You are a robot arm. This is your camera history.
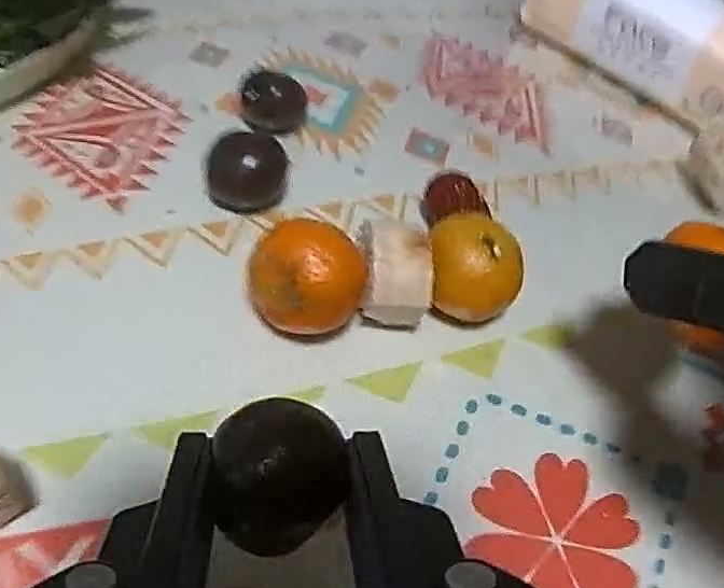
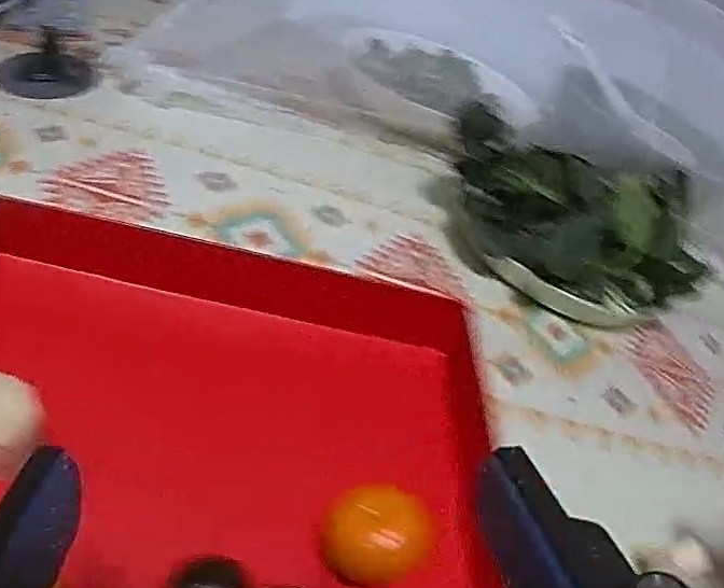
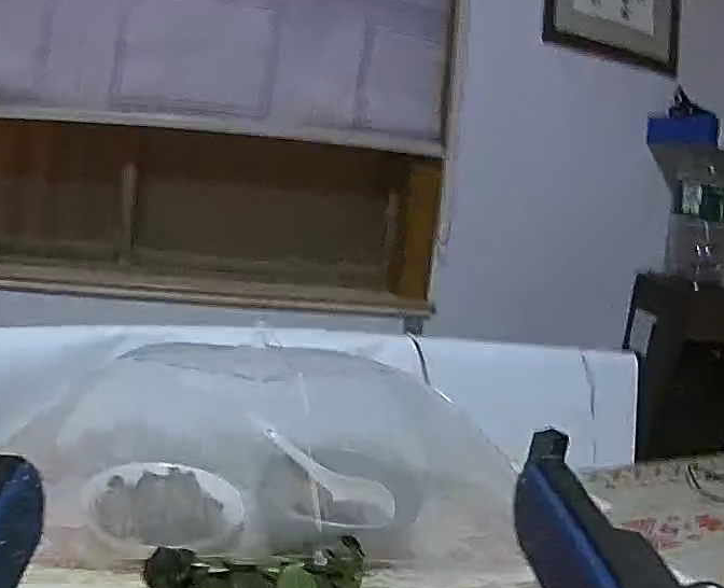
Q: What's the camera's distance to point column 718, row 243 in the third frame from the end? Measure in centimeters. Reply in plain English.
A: That's 16.4 centimeters.
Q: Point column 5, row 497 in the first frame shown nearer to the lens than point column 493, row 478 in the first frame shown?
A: yes
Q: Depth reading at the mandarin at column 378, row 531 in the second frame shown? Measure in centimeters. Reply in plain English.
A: The camera is 21.5 centimeters from the mandarin at column 378, row 531 in the second frame shown.
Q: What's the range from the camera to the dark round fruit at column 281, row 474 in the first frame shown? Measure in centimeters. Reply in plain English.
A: 11.1 centimeters, roughly.
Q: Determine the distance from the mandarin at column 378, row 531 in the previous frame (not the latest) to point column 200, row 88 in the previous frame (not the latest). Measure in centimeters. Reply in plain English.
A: Roughly 36.0 centimeters in a straight line.
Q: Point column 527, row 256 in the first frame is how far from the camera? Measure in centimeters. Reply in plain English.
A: 23.9 centimeters.
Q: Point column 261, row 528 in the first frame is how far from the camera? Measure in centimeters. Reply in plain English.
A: About 11.3 centimeters.
